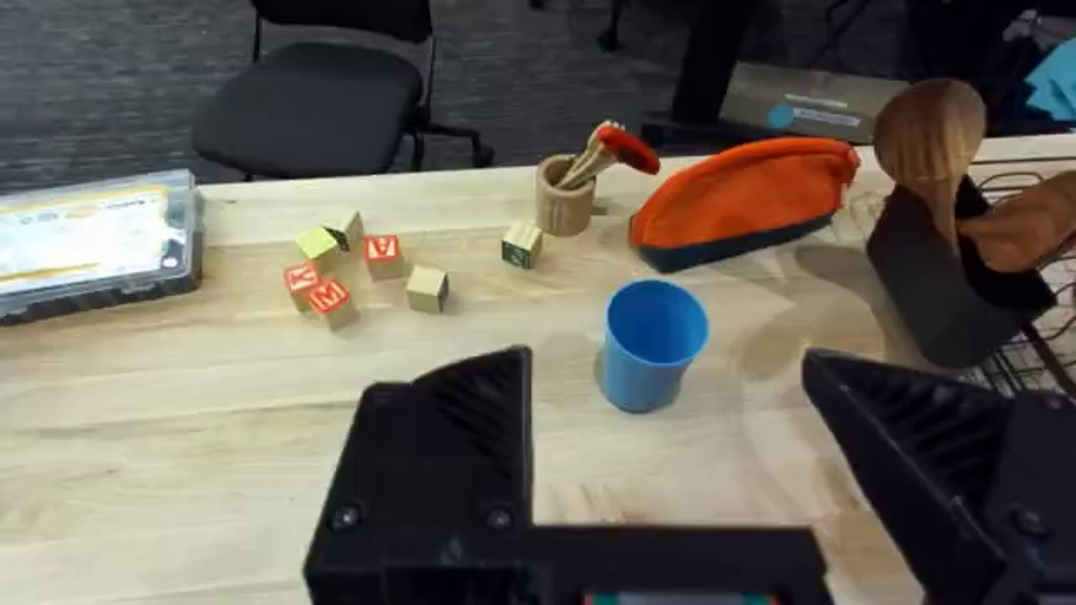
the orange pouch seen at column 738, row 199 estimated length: 23.3 cm
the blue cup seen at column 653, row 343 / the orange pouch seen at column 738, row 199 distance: 17.5 cm
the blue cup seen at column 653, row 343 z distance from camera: 52.0 cm
